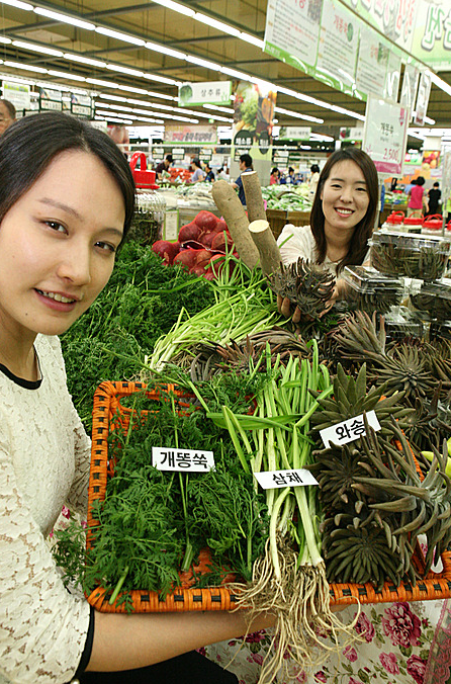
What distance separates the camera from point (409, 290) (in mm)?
1740

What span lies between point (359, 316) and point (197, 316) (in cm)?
58

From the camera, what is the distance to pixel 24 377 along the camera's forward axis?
1101 mm

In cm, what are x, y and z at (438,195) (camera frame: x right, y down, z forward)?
(405, -278, 1012)

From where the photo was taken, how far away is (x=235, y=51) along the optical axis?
16383mm

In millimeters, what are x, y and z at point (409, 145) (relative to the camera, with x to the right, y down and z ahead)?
(9291, -9959, 26933)

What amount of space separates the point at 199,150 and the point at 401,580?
21982 mm

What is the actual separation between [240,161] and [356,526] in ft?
29.6

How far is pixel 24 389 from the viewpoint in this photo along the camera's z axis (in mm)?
1070

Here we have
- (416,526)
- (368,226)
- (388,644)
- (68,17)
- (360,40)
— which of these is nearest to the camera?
(416,526)

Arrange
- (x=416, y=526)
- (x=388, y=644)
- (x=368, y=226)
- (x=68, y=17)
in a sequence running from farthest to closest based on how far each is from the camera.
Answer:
(x=68, y=17) → (x=368, y=226) → (x=388, y=644) → (x=416, y=526)

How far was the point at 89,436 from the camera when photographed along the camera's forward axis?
1599 mm

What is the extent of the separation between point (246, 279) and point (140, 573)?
4.73 feet

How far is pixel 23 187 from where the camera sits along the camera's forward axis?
896 mm

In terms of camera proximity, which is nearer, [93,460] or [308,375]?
[93,460]

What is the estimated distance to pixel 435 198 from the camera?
10.1 meters

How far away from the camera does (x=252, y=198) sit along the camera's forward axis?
211 cm

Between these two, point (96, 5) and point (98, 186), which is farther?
point (96, 5)

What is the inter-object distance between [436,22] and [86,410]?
503 cm

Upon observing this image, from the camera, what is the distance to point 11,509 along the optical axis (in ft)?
2.88

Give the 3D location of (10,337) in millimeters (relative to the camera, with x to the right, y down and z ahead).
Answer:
(-424, -9, 1029)

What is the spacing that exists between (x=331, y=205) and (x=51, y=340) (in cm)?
182

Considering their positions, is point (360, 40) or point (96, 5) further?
point (96, 5)
